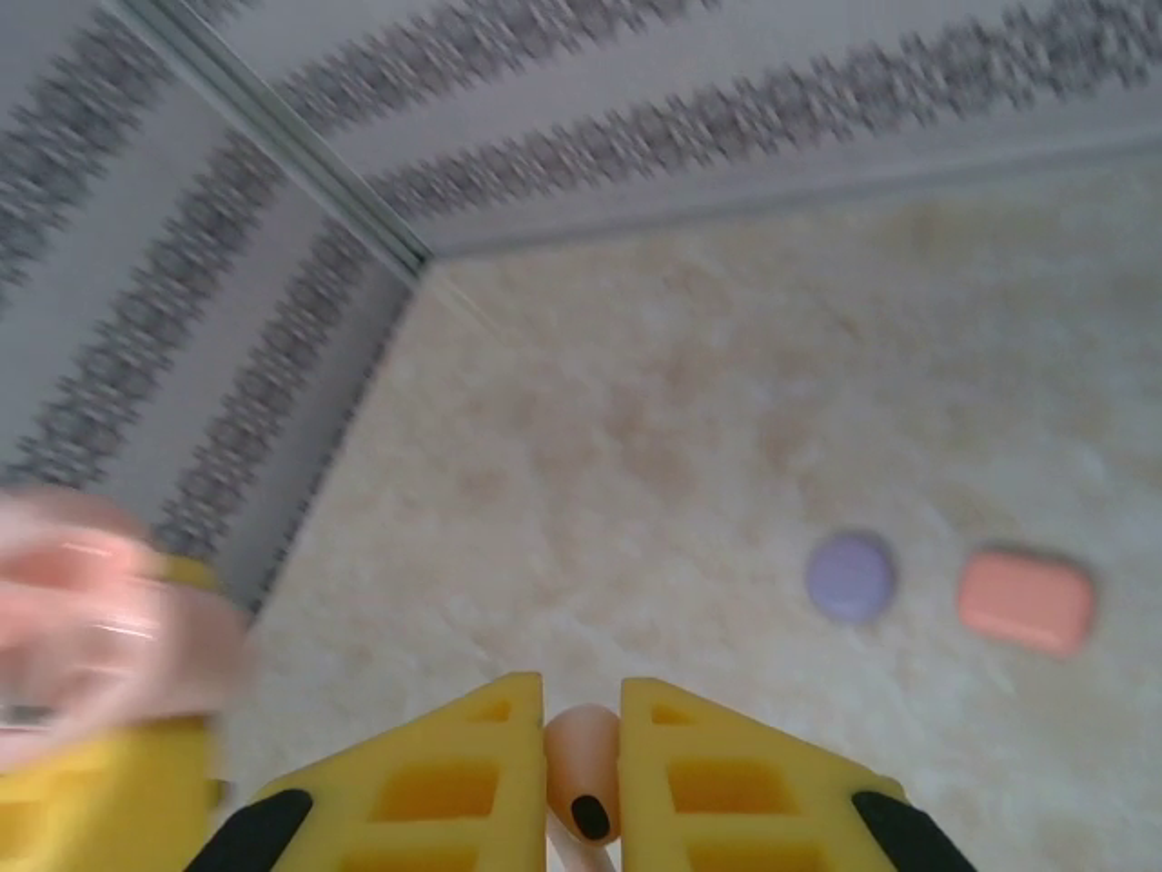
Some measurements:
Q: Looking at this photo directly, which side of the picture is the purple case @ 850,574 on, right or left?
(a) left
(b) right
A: (b)
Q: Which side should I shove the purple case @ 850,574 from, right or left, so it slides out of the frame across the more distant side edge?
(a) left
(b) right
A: (b)
